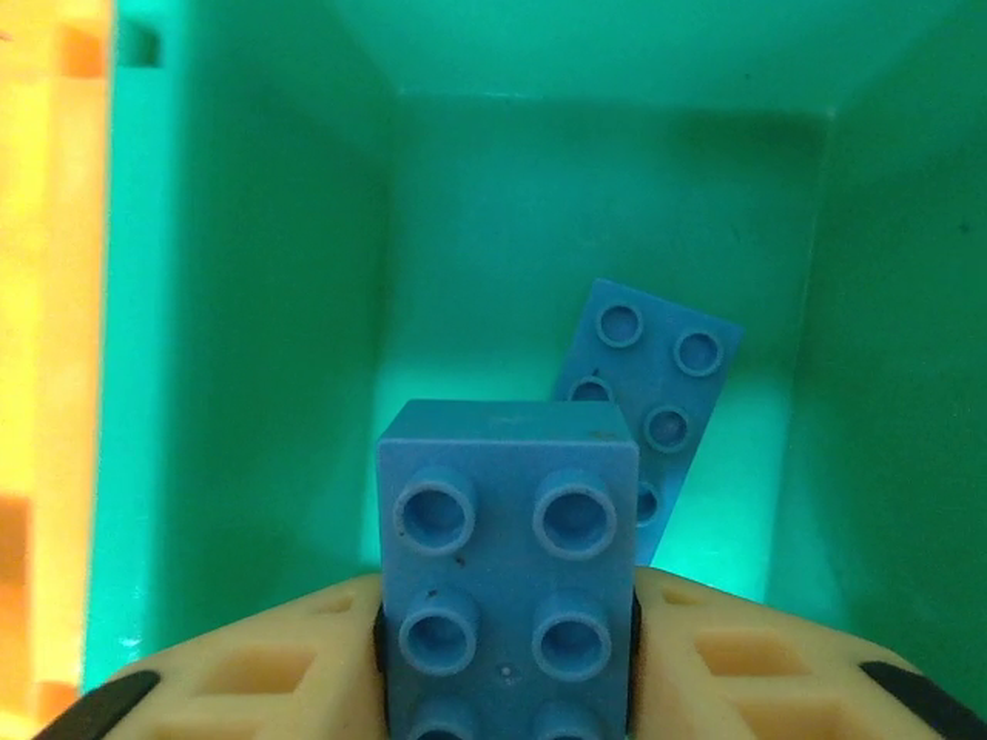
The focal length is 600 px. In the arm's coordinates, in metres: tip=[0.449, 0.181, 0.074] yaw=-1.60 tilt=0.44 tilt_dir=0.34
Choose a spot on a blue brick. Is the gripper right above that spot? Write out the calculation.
Blue brick: at (509, 572)
Spot straight below the gripper: (505, 598)
Error right in the picture ≈ 0.004 m
Error up in the picture ≈ 0.011 m
Picture right, in the arm's axes = (cos(yaw), sin(yaw)) = (cos(-1.60), sin(-1.60)) = (-0.029, -1.000)
Picture up, in the arm's axes = (-sin(yaw), cos(yaw)) = (1.000, -0.029)
Move = error right × picture right + error up × picture up = 0.004 × (-0.029, -1.000) + 0.011 × (1.000, -0.029) = (0.011, -0.004) m
New position = tip + move = (0.449, 0.181) + (0.011, -0.004) = (0.460, 0.177) m
Distance to move = √(0.011² + (-0.004)²) = 0.012 m
Lined up (within 0.02 m)? 0.012 < 0.02, so yes
